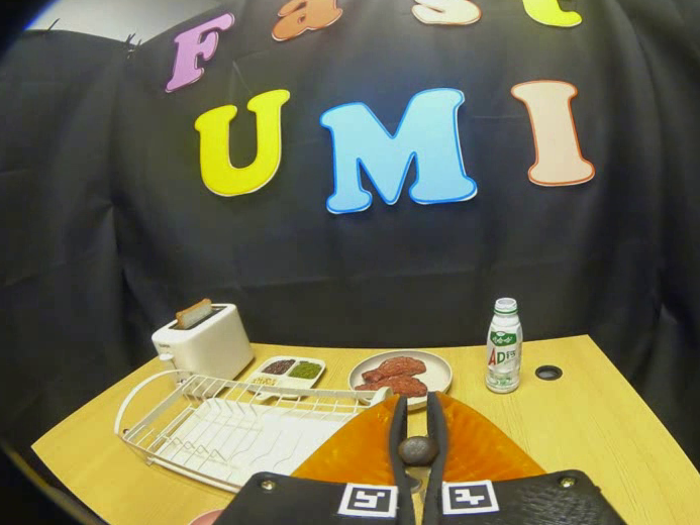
**Find how much deeper the white toaster at (204, 341) is than the small dark round knob at (418, 450) in this image. Roughly is fine. Use a full sentence.**
Relative to the camera, the white toaster at (204, 341) is deeper than the small dark round knob at (418, 450) by 21 inches.

**whats closer to the camera the white bottle at (503, 345) or the spot at pixel (567, 299)
Use a full sentence.**
Between the white bottle at (503, 345) and the spot at pixel (567, 299), the one more in the foreground is the white bottle at (503, 345).

**So how far away from us is the spot at pixel (678, 114) in this picture? Roughly is fine. Use a full sentence.**
From the lens, the spot at pixel (678, 114) is about 15 inches away.

**Would the small two-part dish at (287, 372) be farther from the viewpoint than the wooden table at (602, 434)? True or false?**
true

**The spot at pixel (581, 407) vs the spot at pixel (316, 316): is the first one farther from the camera? True or false?**
false

**Give me the direct distance from the spot at pixel (678, 114) to the small two-part dish at (287, 372). Roughly is fine. Use a full sentence.**
Between the spot at pixel (678, 114) and the small two-part dish at (287, 372), the distance is 45 inches.

**Length of the straight line joining the small dark round knob at (418, 450) and the wooden table at (602, 434)? Roughly is fine. Use a full sentence.**
Going straight from the small dark round knob at (418, 450) to the wooden table at (602, 434) covers 18 inches.

